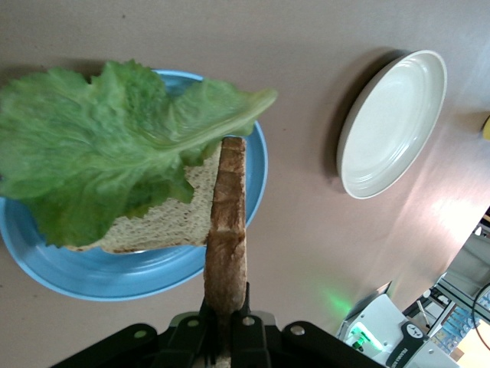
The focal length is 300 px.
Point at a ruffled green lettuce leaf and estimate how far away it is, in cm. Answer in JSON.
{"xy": [115, 157], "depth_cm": 17.8}
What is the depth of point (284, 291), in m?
0.486
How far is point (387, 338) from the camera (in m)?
0.722
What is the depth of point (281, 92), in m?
0.279
